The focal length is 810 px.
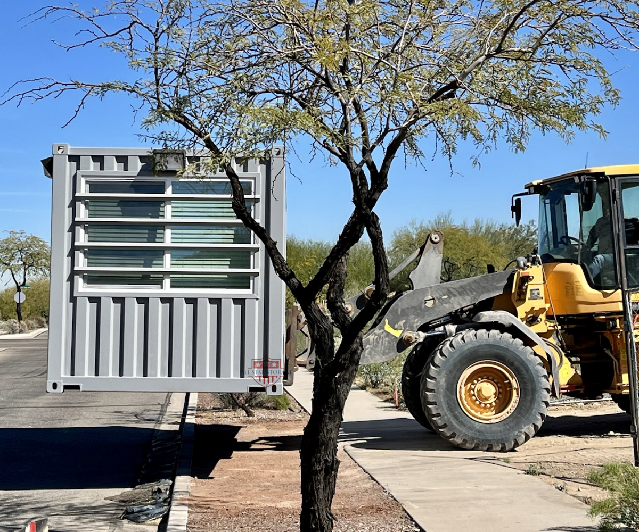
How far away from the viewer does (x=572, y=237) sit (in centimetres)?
1054

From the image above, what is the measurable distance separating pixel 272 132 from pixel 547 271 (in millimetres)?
6706

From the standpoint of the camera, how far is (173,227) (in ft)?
28.5

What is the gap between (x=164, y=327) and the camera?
856cm

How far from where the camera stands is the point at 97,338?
8.62 metres

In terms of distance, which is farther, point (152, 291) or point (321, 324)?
point (152, 291)

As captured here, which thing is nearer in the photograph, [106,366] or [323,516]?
[323,516]

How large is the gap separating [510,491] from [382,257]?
344cm

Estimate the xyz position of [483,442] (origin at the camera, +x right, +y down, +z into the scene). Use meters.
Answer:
(1.98, 2.13, 9.79)

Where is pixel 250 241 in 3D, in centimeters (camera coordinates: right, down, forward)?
(-74, -26, 862)

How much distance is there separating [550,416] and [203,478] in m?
6.06

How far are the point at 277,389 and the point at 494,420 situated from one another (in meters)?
2.95

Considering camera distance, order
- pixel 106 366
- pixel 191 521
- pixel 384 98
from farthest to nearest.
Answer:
pixel 106 366, pixel 191 521, pixel 384 98

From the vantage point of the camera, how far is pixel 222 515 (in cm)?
725

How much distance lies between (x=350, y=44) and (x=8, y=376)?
66.3 feet

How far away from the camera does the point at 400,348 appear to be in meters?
10.6

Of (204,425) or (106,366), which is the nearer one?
(106,366)

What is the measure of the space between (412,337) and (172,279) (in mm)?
3407

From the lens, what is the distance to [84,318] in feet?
28.1

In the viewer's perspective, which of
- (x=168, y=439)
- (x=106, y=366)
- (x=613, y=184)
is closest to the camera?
(x=106, y=366)

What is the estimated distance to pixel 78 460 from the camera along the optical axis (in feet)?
34.7

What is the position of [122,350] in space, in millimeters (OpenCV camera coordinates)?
(-2072, 889, 8555)

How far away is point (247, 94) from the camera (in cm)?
570
